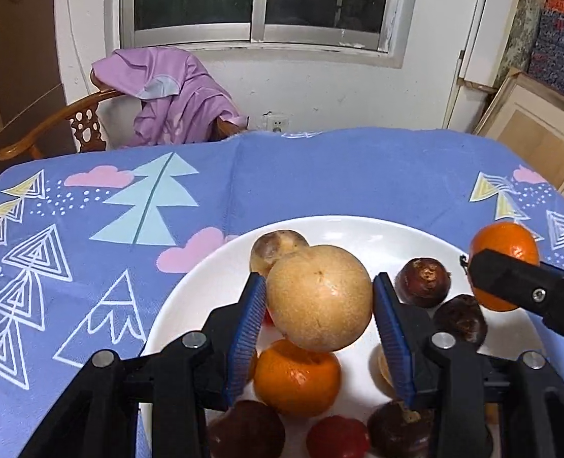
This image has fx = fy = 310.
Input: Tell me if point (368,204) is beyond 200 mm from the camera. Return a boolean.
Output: true
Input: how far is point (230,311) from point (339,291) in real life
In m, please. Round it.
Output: 0.04 m
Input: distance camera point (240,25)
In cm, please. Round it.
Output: 103 cm
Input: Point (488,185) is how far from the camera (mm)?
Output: 349 mm
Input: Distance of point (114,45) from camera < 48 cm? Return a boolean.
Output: false
